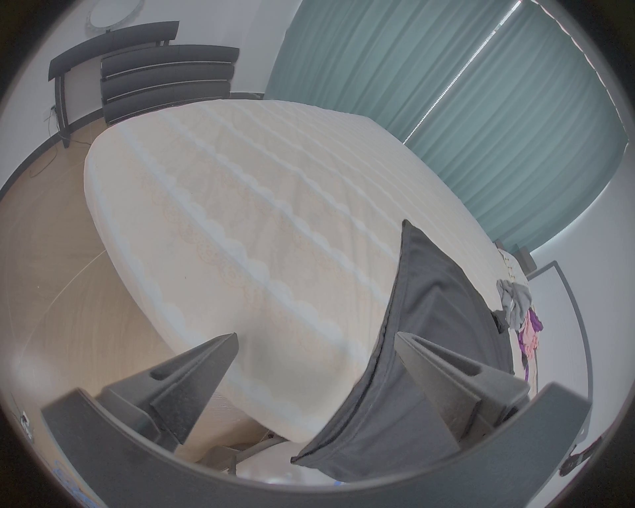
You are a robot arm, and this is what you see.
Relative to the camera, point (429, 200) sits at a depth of 48 centimetres.
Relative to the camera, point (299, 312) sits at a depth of 14 centimetres.
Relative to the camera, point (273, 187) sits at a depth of 20 centimetres.
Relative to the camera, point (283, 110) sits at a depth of 38 centimetres.
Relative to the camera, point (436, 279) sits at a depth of 25 centimetres.
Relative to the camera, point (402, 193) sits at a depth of 39 centimetres.
